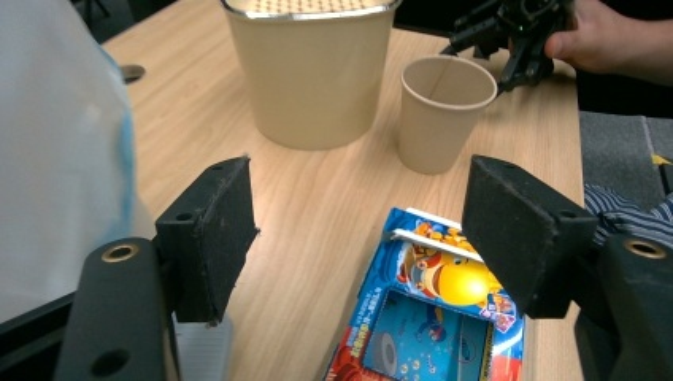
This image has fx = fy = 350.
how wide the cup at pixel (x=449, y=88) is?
6.0cm
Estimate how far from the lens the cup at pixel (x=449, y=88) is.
30.8cm
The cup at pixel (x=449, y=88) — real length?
9.8cm
